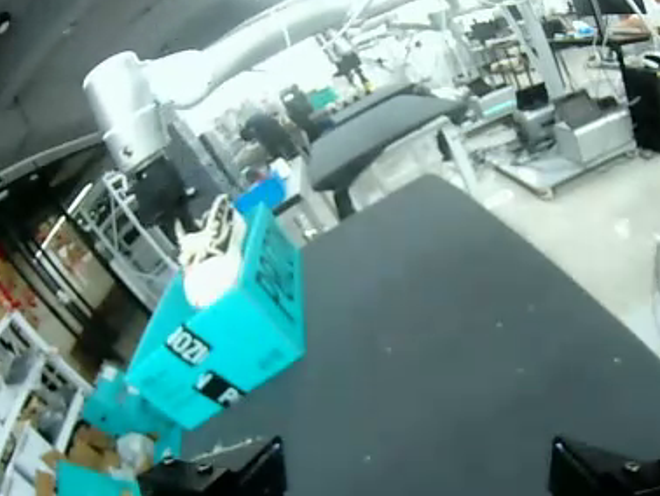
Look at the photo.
Q: So how far away from us is the point at [529, 133] in this picture?
a: 0.29 m
b: 1.07 m
c: 0.56 m
d: 2.03 m
A: d
Q: I'm trying to figure out if the point at [184, 163] or the point at [178, 187] is closer to the camera. Which?
a: the point at [178, 187]
b: the point at [184, 163]
A: a
Q: Given the point at [545, 128] and the point at [166, 444], return the one closer to the camera.
a: the point at [545, 128]
b: the point at [166, 444]
A: b
Q: how far the point at [529, 133] from the point at [178, 187]
a: 0.54 m
b: 1.08 m
c: 2.17 m
d: 0.27 m
A: c
Q: If I'm looking through this camera, how far away is the point at [465, 0]?
a: 4.61 m
b: 0.81 m
c: 1.45 m
d: 2.58 m
A: c
Q: How far is the point at [545, 128] from the point at [449, 290]?
a: 1.29 m
b: 2.10 m
A: b
Q: Camera-to-point at [449, 290] range?
a: 0.93 m
b: 1.83 m
c: 0.48 m
A: c
